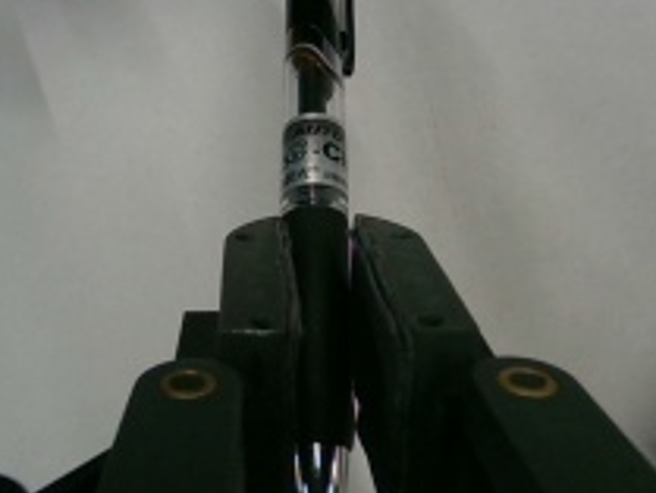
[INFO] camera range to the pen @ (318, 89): 10.6 cm.
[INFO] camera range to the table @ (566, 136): 19.1 cm.
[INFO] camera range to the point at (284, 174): 9.8 cm.
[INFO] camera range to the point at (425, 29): 20.7 cm.
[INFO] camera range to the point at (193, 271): 18.0 cm.
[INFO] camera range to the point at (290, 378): 7.4 cm.
